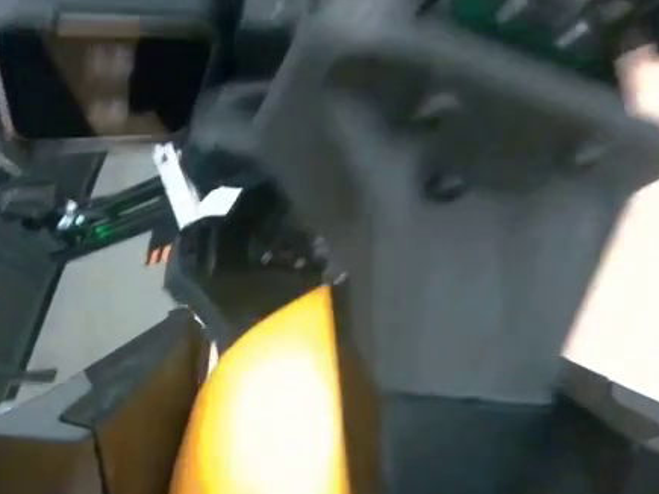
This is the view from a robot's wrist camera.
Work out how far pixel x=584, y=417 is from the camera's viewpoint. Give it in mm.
71 millimeters
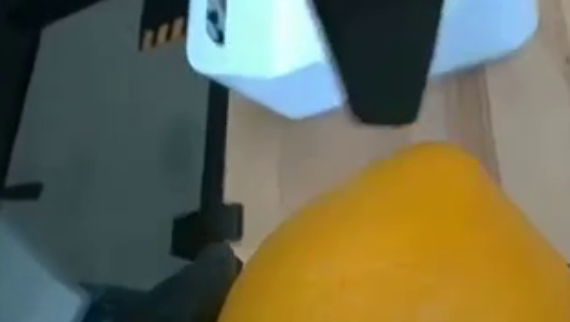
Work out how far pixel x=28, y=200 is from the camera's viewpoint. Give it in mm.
2187 millimeters
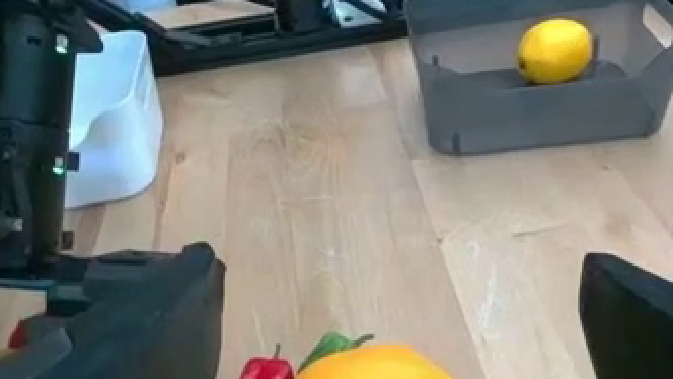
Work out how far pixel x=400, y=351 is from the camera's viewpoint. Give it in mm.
307 millimeters
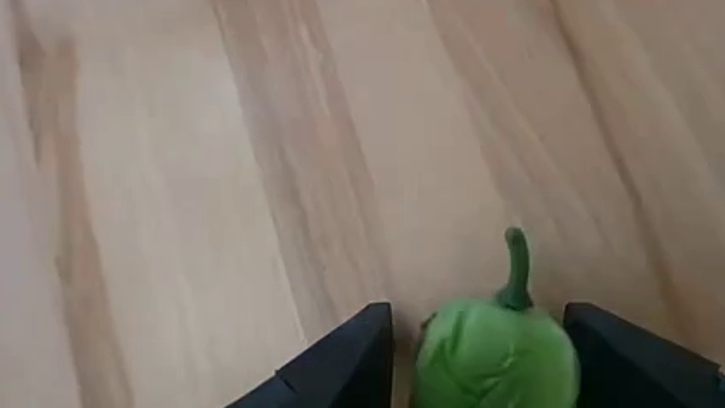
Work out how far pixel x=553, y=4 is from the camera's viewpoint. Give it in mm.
120 millimeters
